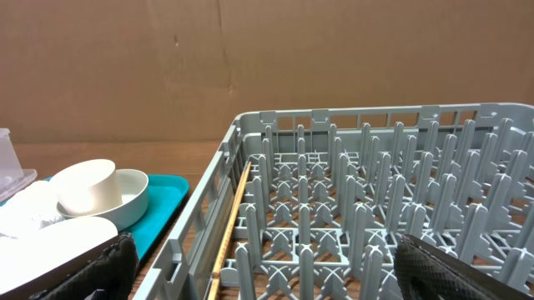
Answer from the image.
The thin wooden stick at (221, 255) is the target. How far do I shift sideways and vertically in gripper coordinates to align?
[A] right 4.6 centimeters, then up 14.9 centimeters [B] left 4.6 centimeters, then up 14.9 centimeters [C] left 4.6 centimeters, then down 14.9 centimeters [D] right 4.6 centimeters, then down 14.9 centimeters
[C] left 4.6 centimeters, then down 14.9 centimeters
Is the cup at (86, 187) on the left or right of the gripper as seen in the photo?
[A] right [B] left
[B] left
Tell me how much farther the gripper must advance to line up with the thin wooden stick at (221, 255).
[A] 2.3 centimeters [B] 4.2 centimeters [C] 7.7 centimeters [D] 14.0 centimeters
[D] 14.0 centimeters
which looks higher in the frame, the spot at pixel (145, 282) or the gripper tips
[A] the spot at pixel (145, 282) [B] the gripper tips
[B] the gripper tips
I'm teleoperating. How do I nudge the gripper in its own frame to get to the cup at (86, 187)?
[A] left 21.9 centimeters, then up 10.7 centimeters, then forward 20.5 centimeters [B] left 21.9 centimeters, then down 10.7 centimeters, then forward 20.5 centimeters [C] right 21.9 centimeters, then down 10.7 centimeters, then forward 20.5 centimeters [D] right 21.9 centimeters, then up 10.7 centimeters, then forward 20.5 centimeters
[B] left 21.9 centimeters, then down 10.7 centimeters, then forward 20.5 centimeters
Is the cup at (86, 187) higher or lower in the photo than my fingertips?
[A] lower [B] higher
[B] higher
